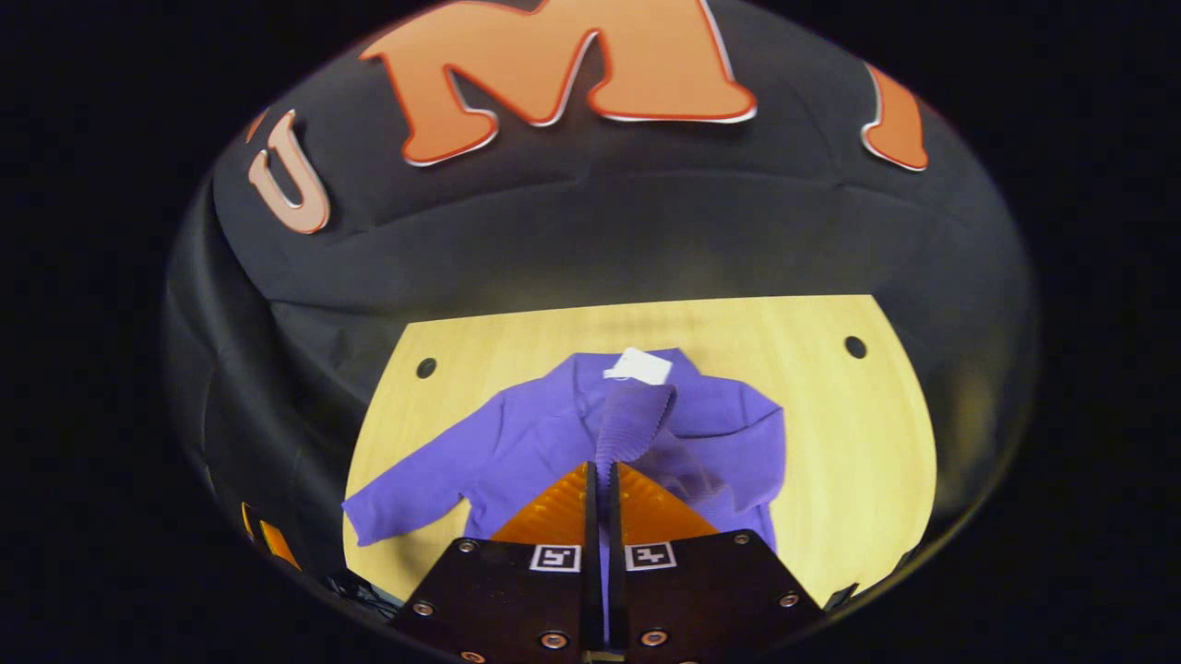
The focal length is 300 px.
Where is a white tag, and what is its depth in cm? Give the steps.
Pixel: (638, 366)
Opposite edges: (615, 362), (671, 370)
Span in the image = sqrt((671 - 615)^2 + (370 - 362)^2) = 57 px
Real span: about 8.7 cm
Distance from the camera = focal length * real span / span in the image = 300 * 8.7 / 57 = 45.8 cm
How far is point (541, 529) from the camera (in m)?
0.081
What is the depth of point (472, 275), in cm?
45.2
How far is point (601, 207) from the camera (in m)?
0.318
